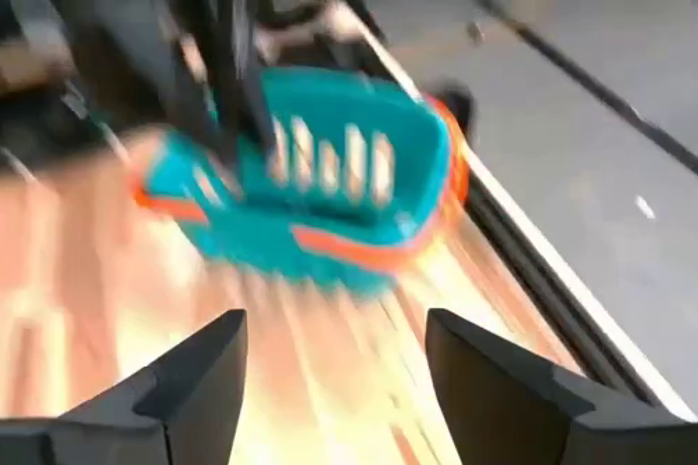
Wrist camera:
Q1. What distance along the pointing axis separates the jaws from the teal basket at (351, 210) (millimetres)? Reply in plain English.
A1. Roughly 293 millimeters.

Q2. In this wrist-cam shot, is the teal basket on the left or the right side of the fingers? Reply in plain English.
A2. Right, no doubt.

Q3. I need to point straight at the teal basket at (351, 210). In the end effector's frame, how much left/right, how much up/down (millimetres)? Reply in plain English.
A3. The gripper should go 37 millimeters to the right and 52 millimeters down.

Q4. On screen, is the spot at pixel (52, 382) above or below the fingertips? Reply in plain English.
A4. In the photo, the spot at pixel (52, 382) is below the fingertips.

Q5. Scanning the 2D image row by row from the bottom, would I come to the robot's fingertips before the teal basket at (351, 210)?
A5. Yes.

